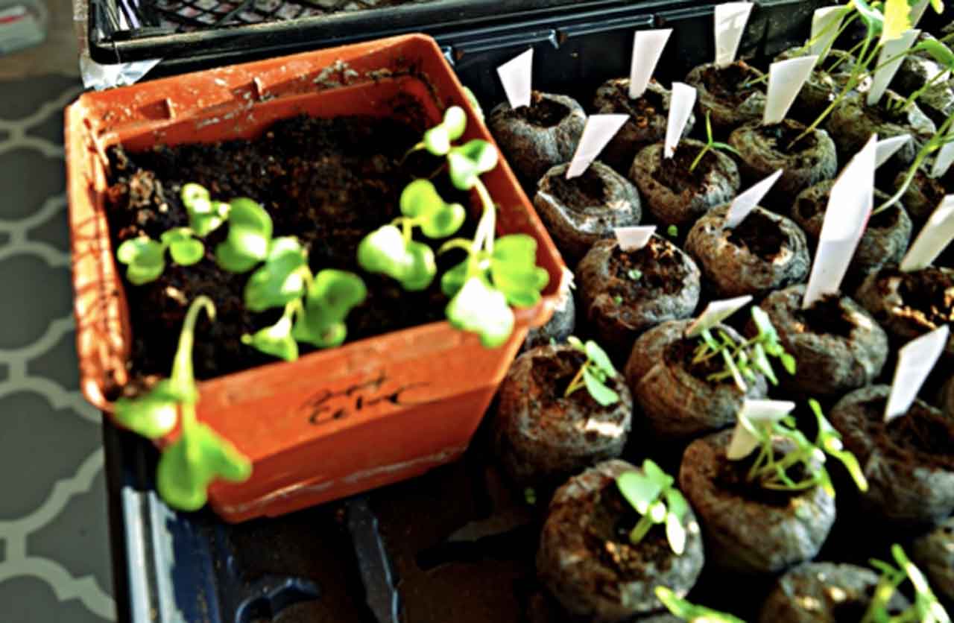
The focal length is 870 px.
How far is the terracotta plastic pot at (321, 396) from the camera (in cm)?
21.9
